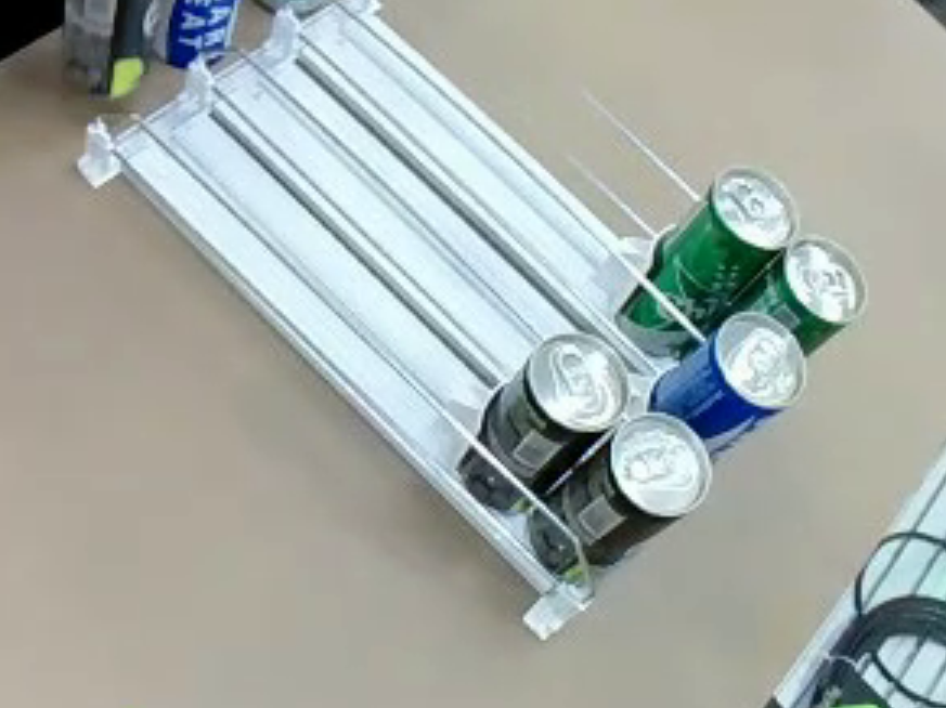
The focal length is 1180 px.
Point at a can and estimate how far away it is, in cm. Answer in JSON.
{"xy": [570, 394], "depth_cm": 54.0}
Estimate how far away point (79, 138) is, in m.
0.673
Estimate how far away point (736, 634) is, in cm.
65.3
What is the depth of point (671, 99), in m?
0.814
